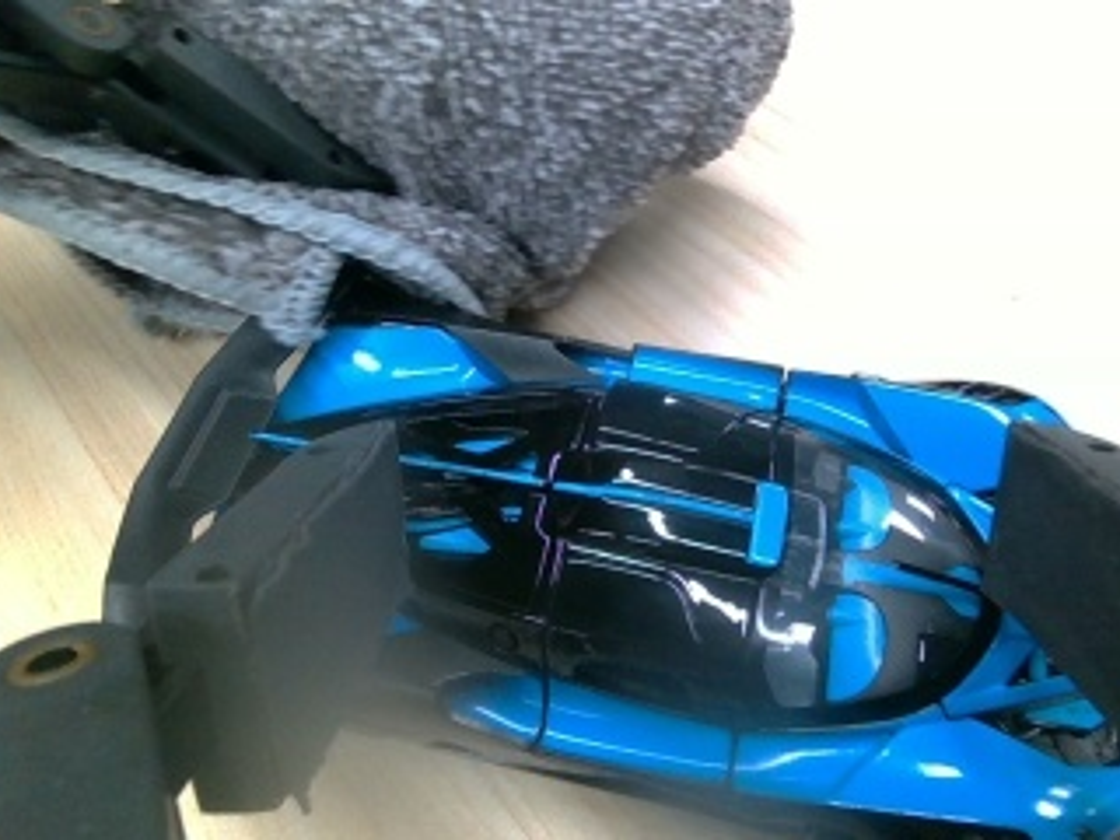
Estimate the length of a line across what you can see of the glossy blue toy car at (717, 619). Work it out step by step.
Actual span ≈ 6.1 cm
Edges: (698, 789), (748, 362)
Apparent span = sqrt((748 - 698)^2 + (789 - 362)^2) = 430 px
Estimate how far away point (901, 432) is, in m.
0.112
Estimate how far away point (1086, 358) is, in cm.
14.5
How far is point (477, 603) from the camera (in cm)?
9.8
